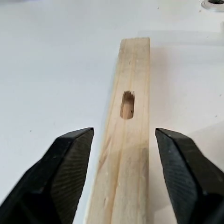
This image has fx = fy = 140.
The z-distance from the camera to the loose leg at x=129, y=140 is 104 millimetres.
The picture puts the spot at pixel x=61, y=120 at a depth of 149 millimetres.
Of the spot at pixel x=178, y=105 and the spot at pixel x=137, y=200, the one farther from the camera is the spot at pixel x=178, y=105.
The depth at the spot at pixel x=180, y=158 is 59 millimetres.
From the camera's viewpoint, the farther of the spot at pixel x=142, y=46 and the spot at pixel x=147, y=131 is the spot at pixel x=142, y=46.
